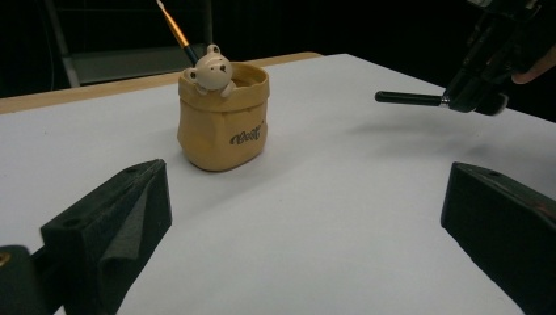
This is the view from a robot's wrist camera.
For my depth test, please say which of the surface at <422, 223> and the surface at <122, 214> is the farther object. the surface at <422, 223>
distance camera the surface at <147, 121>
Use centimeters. 32.3 centimetres
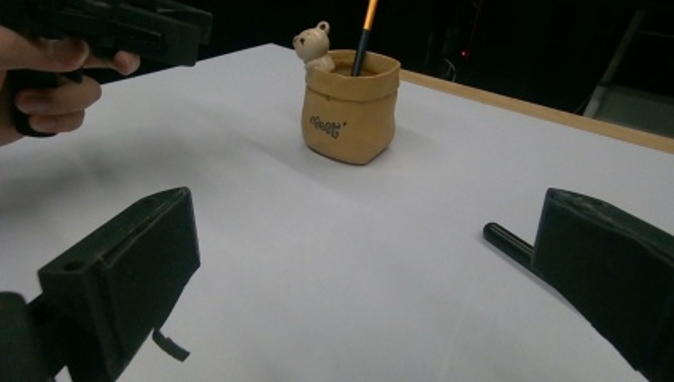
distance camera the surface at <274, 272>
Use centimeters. 20.5 centimetres
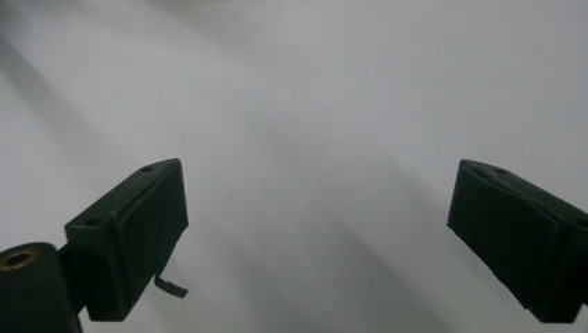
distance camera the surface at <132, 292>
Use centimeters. 6.5 centimetres
